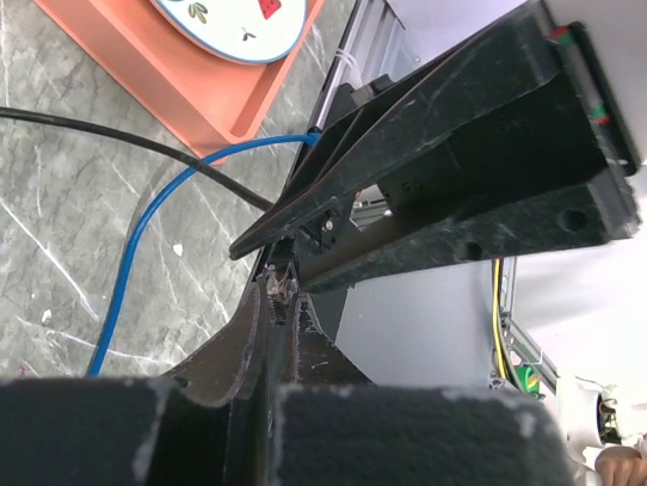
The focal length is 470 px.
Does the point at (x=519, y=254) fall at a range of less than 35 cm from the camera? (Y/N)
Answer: Y
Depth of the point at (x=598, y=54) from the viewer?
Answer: 13.6 cm
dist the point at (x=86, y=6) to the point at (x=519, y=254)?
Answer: 30.5 cm
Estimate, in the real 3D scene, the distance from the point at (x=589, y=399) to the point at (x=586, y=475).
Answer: 17.5 cm
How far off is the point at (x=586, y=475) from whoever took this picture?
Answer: 97.0 cm
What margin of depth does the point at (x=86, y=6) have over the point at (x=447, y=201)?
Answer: 12.2 cm
